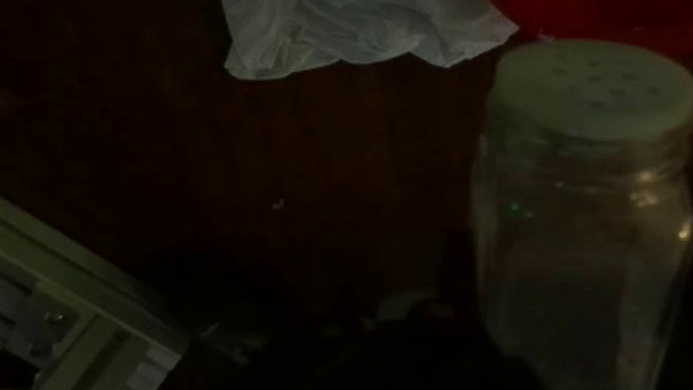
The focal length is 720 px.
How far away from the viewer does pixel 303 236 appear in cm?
46.8

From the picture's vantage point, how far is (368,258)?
464mm

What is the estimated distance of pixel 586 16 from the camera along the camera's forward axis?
29.5 centimetres

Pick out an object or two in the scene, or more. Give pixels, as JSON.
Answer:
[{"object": "cap", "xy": [596, 87]}, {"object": "glass shaker", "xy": [589, 235]}]

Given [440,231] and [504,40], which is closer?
[504,40]

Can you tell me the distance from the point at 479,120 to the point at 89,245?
0.964 ft

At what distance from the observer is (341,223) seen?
453 mm

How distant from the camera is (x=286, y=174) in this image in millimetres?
441

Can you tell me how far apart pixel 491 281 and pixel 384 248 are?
1.005 ft

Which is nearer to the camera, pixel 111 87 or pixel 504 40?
pixel 504 40

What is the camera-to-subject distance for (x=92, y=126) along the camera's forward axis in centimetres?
45.9

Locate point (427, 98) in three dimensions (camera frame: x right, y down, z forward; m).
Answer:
(0.044, -0.052, 0.385)

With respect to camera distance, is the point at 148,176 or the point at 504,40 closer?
the point at 504,40

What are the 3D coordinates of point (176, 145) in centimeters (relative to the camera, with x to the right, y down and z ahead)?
(-10.1, -3.0, 45.0)

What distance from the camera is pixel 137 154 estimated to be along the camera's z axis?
1.517 feet

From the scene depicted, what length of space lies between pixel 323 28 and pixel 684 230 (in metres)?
0.26

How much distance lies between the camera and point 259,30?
1.247 feet

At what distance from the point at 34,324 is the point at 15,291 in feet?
0.08
